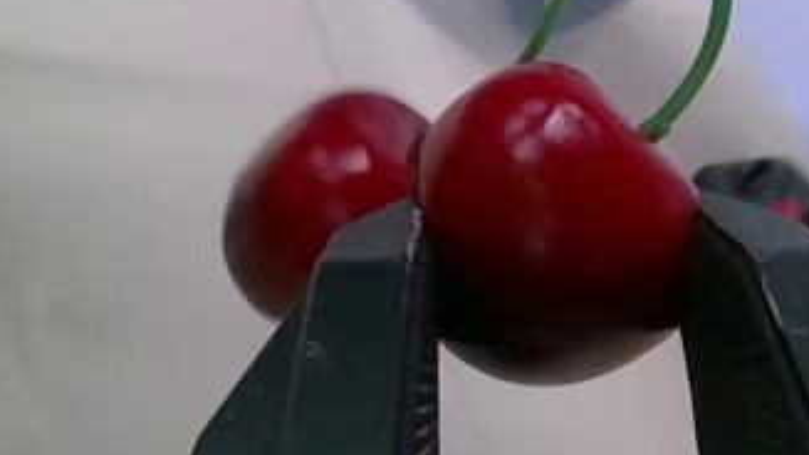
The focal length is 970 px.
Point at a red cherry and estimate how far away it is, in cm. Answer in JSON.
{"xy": [335, 161], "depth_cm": 10.5}
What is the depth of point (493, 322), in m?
0.09
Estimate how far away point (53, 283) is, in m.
0.29
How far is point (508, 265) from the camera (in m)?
0.09
